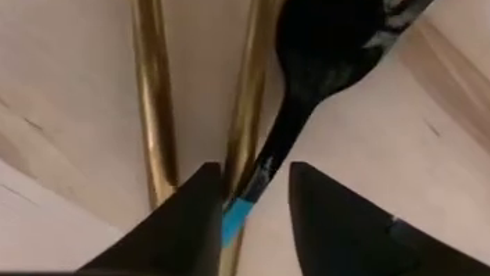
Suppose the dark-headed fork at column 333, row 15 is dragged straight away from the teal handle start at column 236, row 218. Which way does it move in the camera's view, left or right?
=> Right
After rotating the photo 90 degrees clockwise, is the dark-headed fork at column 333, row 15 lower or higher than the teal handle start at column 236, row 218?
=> Lower
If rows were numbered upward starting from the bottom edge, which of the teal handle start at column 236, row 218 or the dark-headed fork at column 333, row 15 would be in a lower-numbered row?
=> The teal handle start
